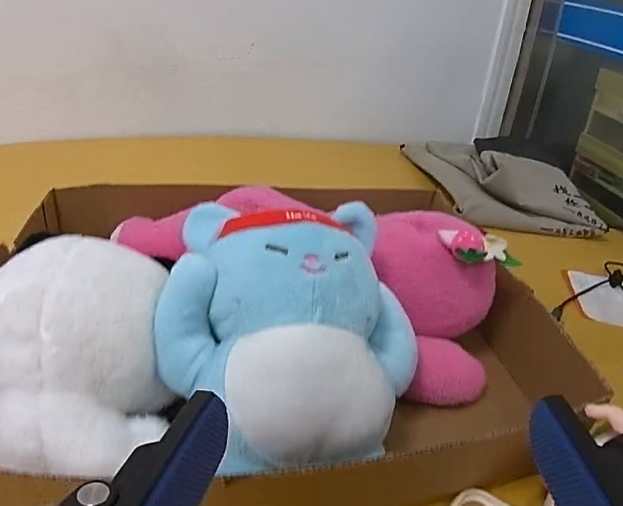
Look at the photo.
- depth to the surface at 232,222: 31 cm
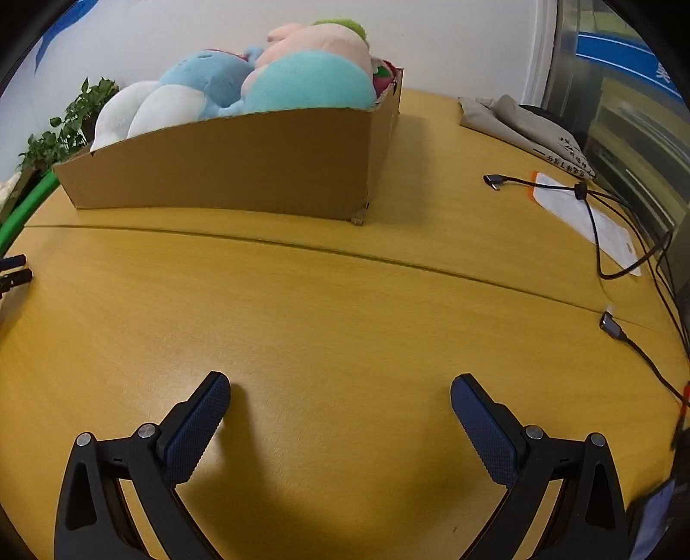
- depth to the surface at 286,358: 12 cm
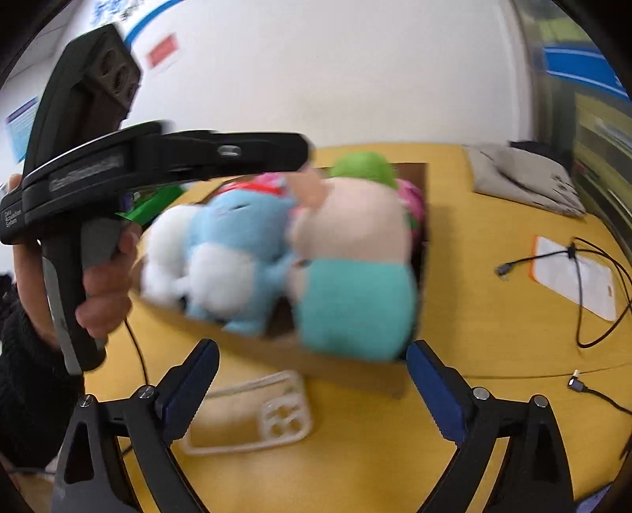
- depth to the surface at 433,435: 16 cm
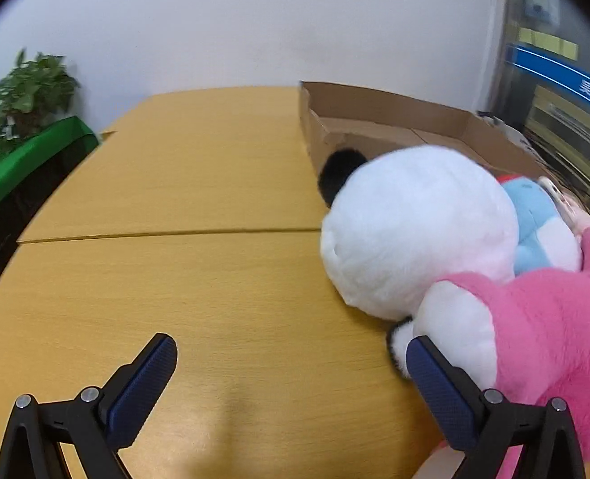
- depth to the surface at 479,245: 13 cm
